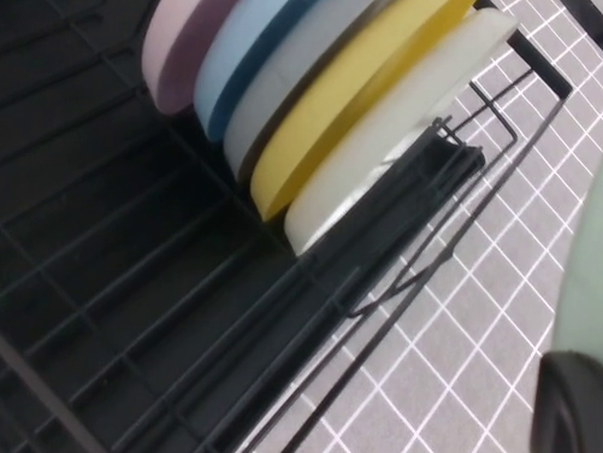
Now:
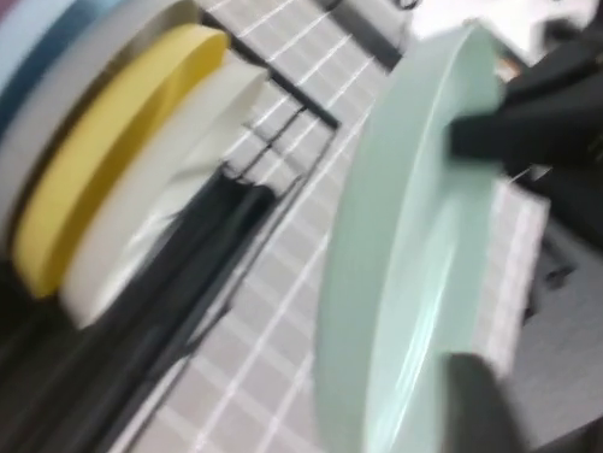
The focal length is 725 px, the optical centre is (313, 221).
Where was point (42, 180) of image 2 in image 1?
[297, 106]
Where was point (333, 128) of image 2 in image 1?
[561, 94]
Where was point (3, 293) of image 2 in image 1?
[229, 210]
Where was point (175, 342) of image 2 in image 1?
[372, 285]
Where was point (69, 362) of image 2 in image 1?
[279, 284]
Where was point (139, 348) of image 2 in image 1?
[340, 284]
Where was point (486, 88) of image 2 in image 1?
out of view
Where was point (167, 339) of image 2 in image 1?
[366, 280]
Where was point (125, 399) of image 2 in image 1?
[324, 329]
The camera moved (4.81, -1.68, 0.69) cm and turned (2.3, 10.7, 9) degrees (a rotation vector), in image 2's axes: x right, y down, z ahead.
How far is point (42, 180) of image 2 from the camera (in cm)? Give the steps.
Match in image 1: (297, 106)
Lens distortion: small
Corrected for the turn = (297, 106) rotated by (-2.3, -10.7, -9) degrees = (144, 148)
Parallax in x = 144 − 42 = 102 px
Pixels from centre = 144 − 313 = -169 px
Depth = (focal length × move right − pixels from centre × move ahead) ÷ parallax = (725 × 4.81 − (-169) × 0.69) ÷ 102 = (3487.25 − (-116.61)) ÷ 102 = 3603.86 ÷ 102 = 35.3 cm
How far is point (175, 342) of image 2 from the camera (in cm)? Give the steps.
Match in image 1: (372, 285)
Lens distortion: small
Corrected for the turn = (372, 285) rotated by (-2.3, -10.7, -9) degrees = (248, 315)
Parallax in x = 248 − 175 = 73 px
Pixels from centre = 248 − 313 = -65 px
Depth = (focal length × move right − pixels from centre × move ahead) ÷ parallax = (725 × 4.81 − (-65) × 0.69) ÷ 73 = (3487.25 − (-44.85)) ÷ 73 = 3532.1 ÷ 73 = 48.4 cm
